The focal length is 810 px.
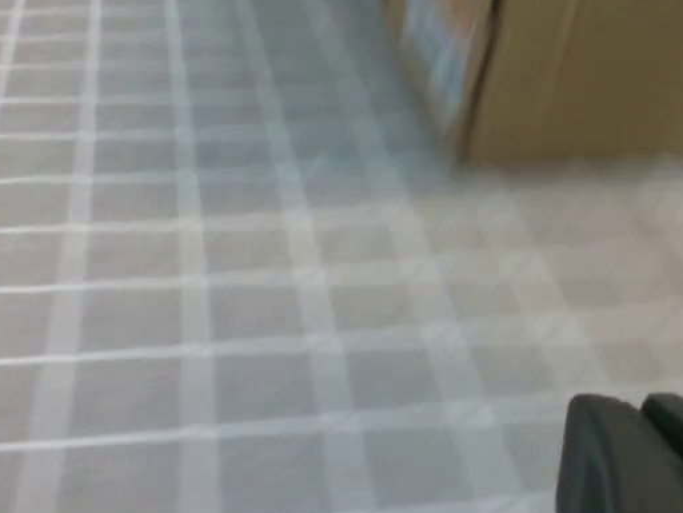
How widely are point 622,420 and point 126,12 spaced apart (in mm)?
525

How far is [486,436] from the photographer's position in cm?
29.2

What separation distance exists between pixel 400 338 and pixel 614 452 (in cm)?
23.5

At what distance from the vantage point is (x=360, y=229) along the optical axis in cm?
38.2

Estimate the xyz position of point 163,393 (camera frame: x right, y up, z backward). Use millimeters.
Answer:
(-65, -50, -292)

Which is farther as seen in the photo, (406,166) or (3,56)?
(3,56)

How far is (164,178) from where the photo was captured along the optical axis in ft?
1.323

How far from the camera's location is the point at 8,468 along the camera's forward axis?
0.260 metres

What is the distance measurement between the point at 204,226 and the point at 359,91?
0.160 m

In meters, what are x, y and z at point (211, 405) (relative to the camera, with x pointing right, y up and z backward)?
(-0.047, -0.054, -0.290)

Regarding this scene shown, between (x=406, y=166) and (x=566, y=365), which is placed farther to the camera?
(x=406, y=166)

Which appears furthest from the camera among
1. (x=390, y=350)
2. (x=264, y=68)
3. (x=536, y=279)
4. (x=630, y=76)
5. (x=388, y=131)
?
(x=264, y=68)

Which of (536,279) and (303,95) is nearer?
(536,279)

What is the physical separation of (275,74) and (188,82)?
0.053m

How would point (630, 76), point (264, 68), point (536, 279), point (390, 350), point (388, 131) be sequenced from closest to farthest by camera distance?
1. point (390, 350)
2. point (536, 279)
3. point (630, 76)
4. point (388, 131)
5. point (264, 68)

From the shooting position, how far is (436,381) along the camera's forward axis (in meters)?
0.310

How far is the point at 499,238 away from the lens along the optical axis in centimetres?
38.5

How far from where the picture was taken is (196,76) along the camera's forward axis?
490mm

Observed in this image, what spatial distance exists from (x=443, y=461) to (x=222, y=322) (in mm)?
105

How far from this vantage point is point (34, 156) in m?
0.409

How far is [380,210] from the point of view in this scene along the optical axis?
0.395 m

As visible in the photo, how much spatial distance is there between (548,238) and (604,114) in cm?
7.3

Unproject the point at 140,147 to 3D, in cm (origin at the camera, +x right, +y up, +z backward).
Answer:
(-10.5, 5.7, -42.4)
